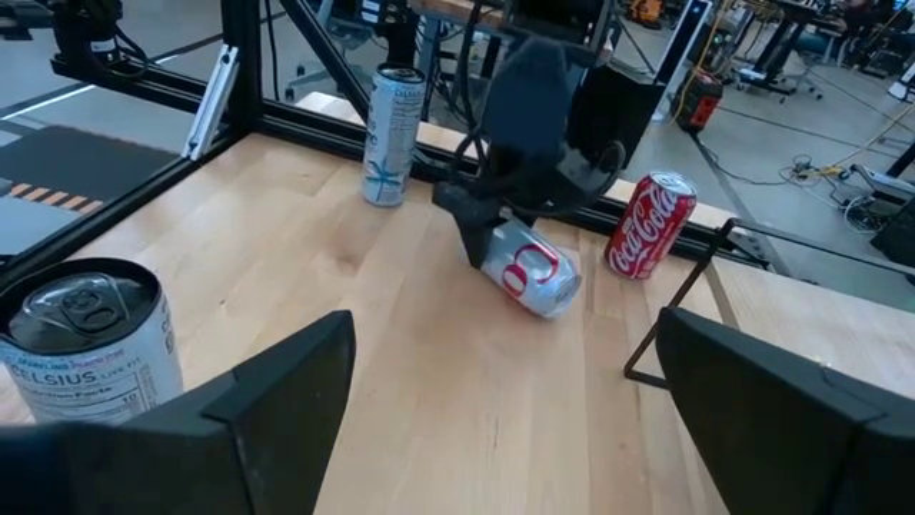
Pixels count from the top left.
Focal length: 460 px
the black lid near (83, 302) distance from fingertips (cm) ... 18
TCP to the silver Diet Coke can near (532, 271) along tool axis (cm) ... 31
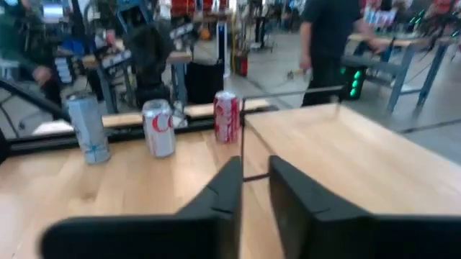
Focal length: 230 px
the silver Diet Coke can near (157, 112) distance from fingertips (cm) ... 42
